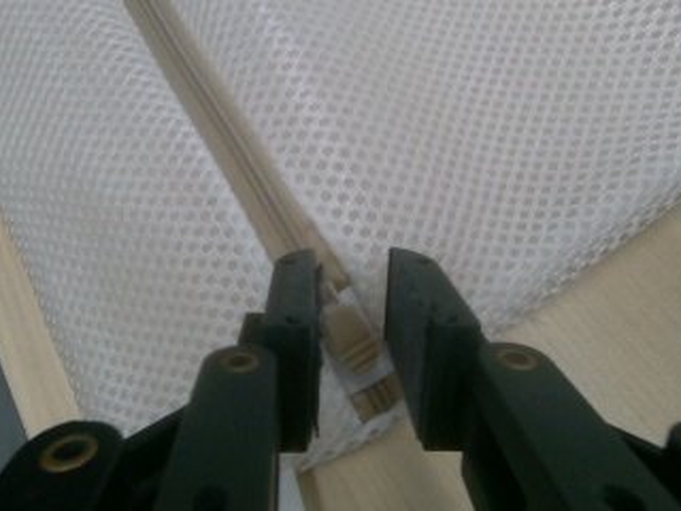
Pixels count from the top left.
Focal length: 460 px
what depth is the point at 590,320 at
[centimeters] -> Close to 13.4 cm.
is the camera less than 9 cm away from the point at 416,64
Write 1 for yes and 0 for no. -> 0
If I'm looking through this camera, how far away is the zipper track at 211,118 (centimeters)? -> The camera is 15.1 cm from the zipper track at 211,118.
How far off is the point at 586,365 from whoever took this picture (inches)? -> 5.2 in.
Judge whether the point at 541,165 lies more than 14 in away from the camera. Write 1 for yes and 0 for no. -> 0
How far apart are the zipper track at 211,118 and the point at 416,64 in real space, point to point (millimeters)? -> I get 74 mm.
